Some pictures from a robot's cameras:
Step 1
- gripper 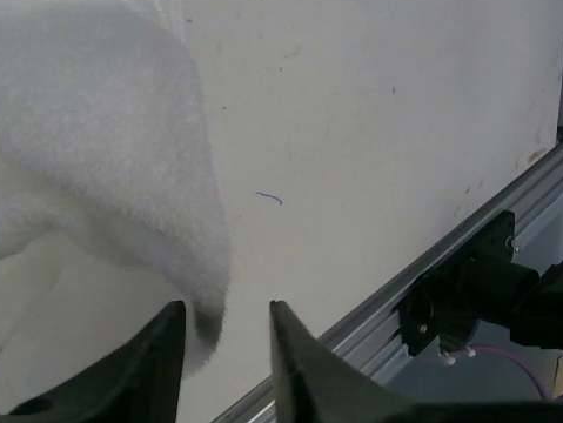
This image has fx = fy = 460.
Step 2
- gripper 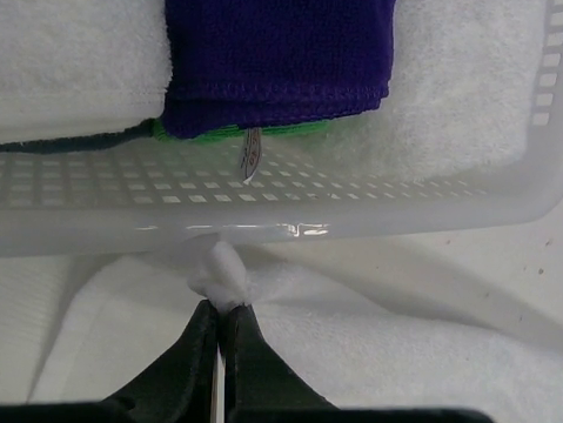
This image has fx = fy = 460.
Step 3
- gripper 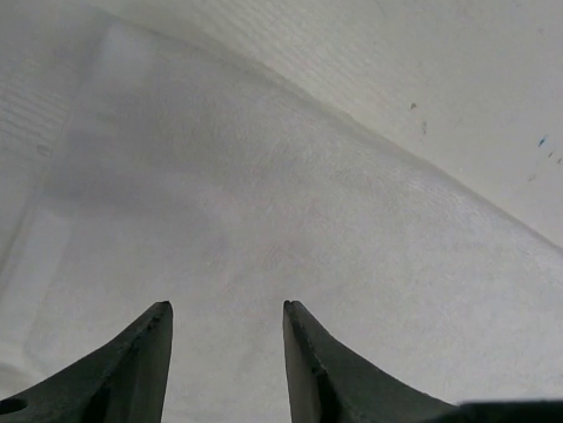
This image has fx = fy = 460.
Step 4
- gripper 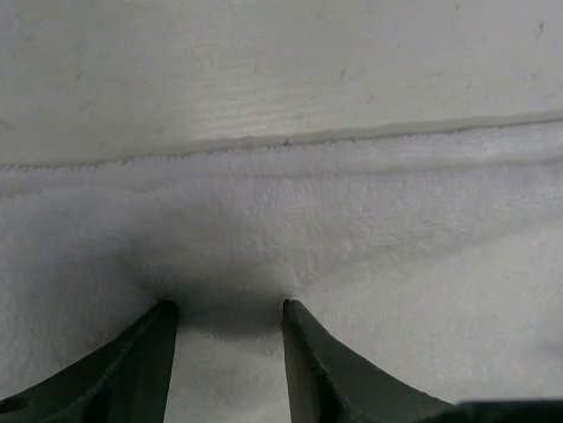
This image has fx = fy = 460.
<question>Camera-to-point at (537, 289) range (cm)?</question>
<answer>Approximately 23.2 cm</answer>
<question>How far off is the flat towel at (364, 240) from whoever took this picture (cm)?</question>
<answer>Approximately 16.3 cm</answer>
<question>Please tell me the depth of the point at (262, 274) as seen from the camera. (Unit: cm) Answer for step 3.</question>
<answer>Approximately 22.0 cm</answer>
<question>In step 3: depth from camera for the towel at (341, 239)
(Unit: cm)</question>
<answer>Approximately 22.4 cm</answer>
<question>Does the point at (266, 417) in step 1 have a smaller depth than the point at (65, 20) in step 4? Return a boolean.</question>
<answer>False</answer>
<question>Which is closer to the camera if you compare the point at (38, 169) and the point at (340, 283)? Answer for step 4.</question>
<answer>The point at (38, 169)</answer>
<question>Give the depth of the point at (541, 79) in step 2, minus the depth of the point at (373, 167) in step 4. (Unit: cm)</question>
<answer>8.9 cm</answer>
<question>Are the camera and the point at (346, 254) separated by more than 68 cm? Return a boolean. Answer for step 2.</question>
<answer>False</answer>
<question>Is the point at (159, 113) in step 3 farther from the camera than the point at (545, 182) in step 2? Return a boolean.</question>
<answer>False</answer>
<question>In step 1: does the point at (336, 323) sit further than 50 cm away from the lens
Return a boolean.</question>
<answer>False</answer>
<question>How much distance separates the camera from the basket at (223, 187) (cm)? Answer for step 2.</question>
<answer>Approximately 19.0 cm</answer>
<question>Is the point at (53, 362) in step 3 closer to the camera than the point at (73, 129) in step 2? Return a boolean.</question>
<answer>False</answer>
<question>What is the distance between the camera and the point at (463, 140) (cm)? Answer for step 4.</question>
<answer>Approximately 16.9 cm</answer>
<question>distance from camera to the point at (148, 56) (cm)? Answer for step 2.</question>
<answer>Approximately 12.3 cm</answer>
